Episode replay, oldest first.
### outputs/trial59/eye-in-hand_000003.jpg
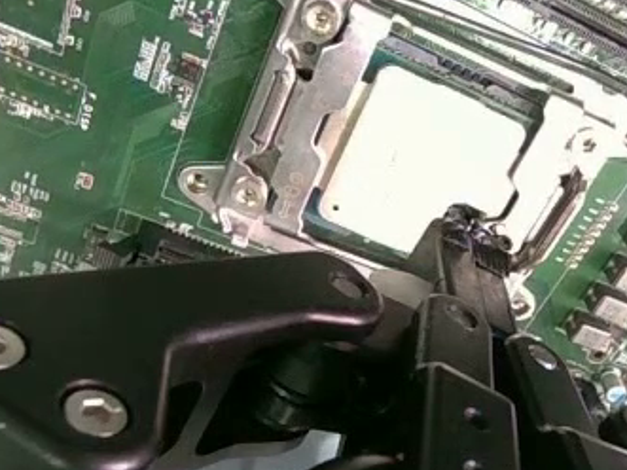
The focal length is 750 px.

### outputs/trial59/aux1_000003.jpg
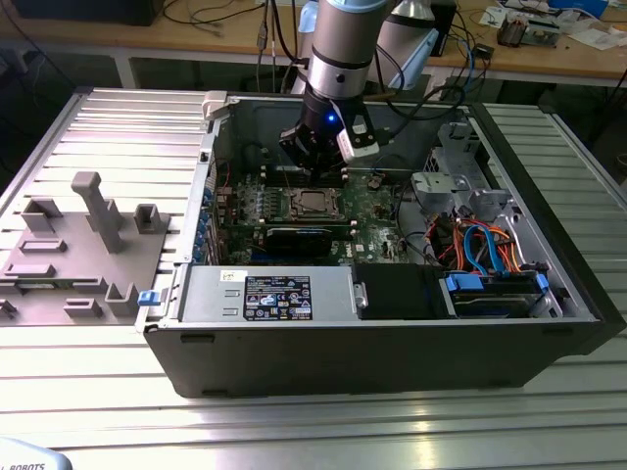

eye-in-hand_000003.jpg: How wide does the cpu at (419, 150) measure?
4.3 cm
